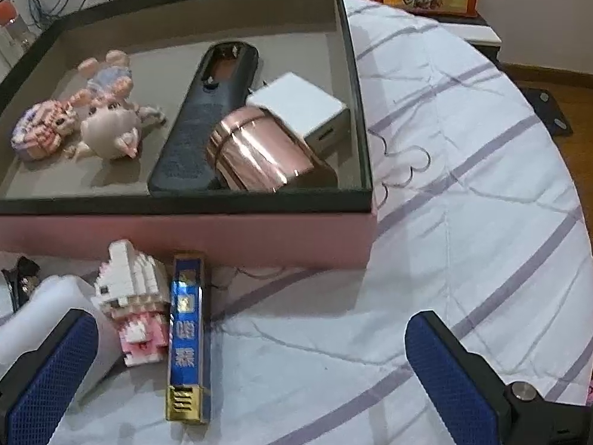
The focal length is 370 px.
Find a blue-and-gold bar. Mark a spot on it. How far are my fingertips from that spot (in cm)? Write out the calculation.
Where the fingertips would meet: at (252, 311), depth ≈ 12.9 cm
Blue-and-gold bar: at (187, 338), depth ≈ 15.1 cm
Forward = object depth - fingertip depth = 15.1 - 12.9 = 2.2 cm
Right of the fingertips ≈ -2.8 cm
Down from the fingertips ≈ 1.9 cm
Distance = sqrt(forward^2 + right^2 + down^2) = sqrt(2.2^2 + (-2.8)^2 + 1.9^2) = 4.0 cm
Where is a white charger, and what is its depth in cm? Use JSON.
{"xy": [297, 114], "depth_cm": 20.1}
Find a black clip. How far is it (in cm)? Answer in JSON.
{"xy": [20, 279], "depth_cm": 19.4}
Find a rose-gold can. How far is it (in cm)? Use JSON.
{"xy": [261, 153], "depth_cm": 16.2}
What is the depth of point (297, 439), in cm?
13.1
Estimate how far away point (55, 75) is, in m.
0.319
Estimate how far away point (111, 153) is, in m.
0.220
